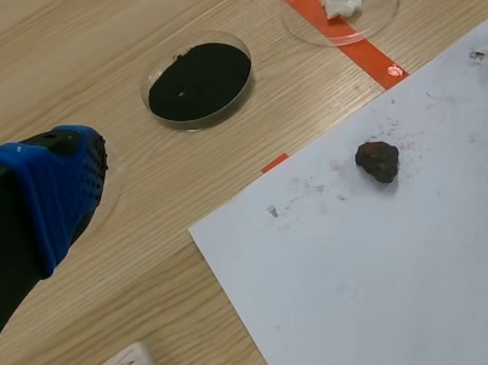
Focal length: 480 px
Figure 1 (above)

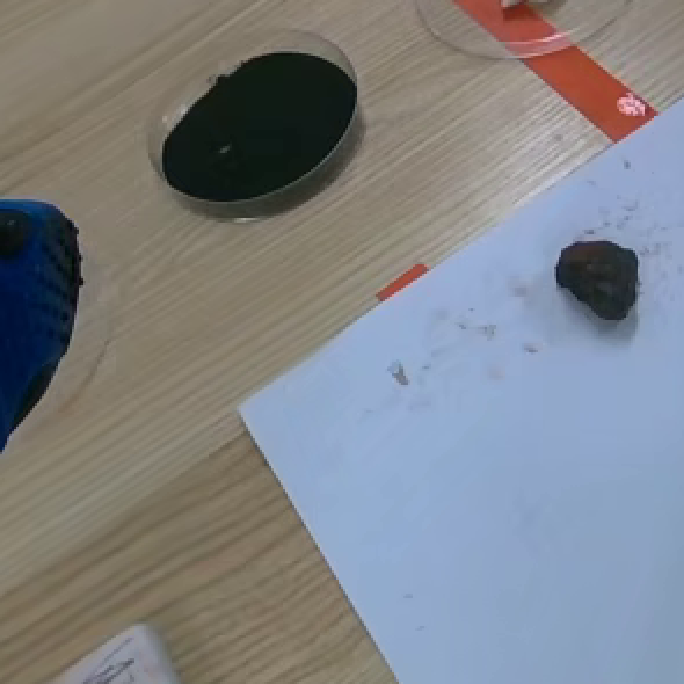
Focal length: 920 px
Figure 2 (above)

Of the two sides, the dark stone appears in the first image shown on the right.
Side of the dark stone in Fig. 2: right.
